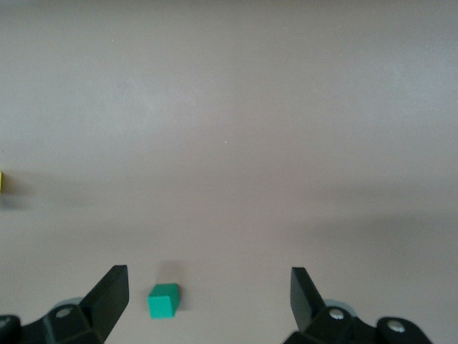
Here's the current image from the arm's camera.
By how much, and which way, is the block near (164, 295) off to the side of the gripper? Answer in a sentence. The left-right offset of the block near (164, 295) with respect to the end effector is 117 millimeters left.
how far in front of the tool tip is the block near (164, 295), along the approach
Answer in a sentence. The forward offset of the block near (164, 295) from the gripper's fingertips along the gripper's axis is 364 millimeters.
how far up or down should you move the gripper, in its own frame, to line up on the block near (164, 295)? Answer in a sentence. The vertical component of the block near (164, 295)'s offset from the gripper axis, in the wrist image, is 228 millimeters down.
